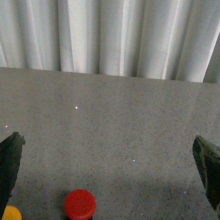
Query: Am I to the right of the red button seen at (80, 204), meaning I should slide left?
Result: yes
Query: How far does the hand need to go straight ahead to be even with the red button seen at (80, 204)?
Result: approximately 6.8 centimetres
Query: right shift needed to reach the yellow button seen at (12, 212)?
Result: no
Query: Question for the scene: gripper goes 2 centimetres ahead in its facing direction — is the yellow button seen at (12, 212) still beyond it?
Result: yes
